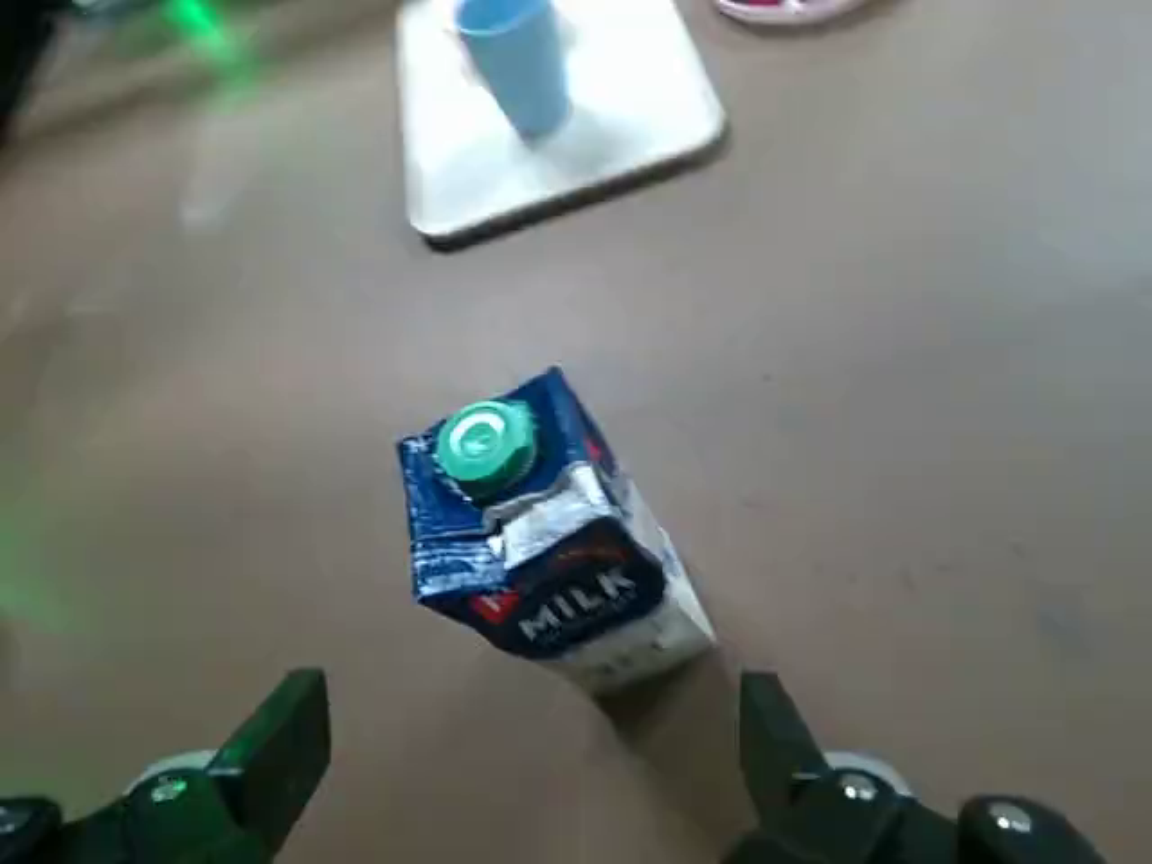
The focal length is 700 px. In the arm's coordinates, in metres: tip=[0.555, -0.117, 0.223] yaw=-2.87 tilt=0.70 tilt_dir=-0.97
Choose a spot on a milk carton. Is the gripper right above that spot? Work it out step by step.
Milk carton: pixel (540, 540)
Spot straight below the gripper: (686, 772)
Gap right in the picture ≈ -0.011 m
Gap up in the picture ≈ 0.047 m
Picture right, in the arm's axes = (cos(yaw), sin(yaw)) = (cos(-2.87), sin(-2.87)) = (-0.963, -0.268)
Picture up, in the arm's axes = (-sin(yaw), cos(yaw)) = (0.268, -0.963)
Move = gap right × picture right + gap up × picture up = -0.011 × (-0.963, -0.268) + 0.047 × (0.268, -0.963) = (0.023, -0.042) m
New position = tip + move = (0.555, -0.117) + (0.023, -0.042) = (0.578, -0.159) m
Distance to move = √(0.023² + (-0.042)²) = 0.048 m
Lined up (within 0.02 m)? 0.048 ≥ 0.02, so no
